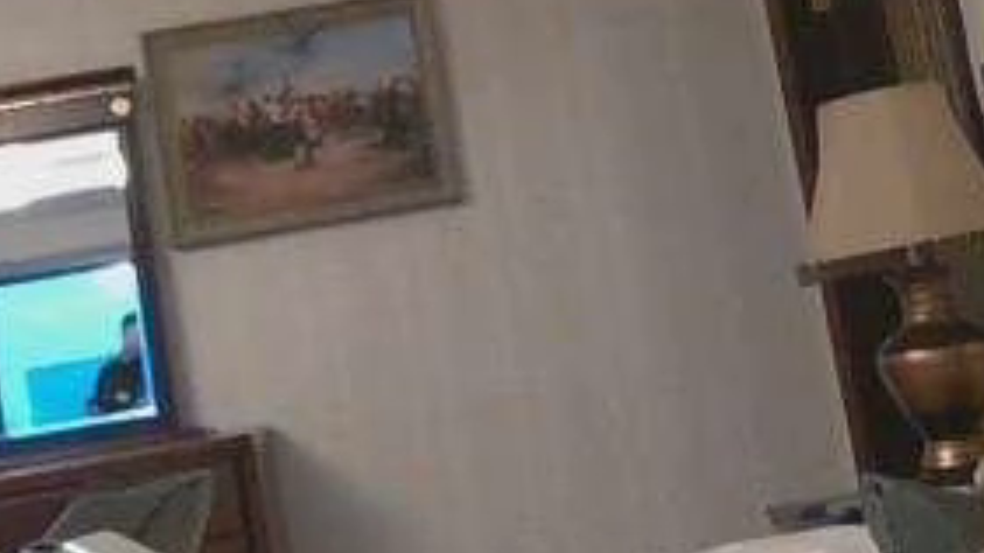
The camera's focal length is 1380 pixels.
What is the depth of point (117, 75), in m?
3.659
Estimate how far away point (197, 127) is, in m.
3.704
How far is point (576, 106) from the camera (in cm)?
378.6
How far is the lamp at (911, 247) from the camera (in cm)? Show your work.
True size ≈ 57.3 cm
Opposite edges: (895, 395), (931, 82)
Apparent size = √((931 - 895)² + (395 - 82)²) = 315 px
Distance from the camera = focal length · true size / apparent size = 1380 · 57.3 / 315 = 251.0 cm
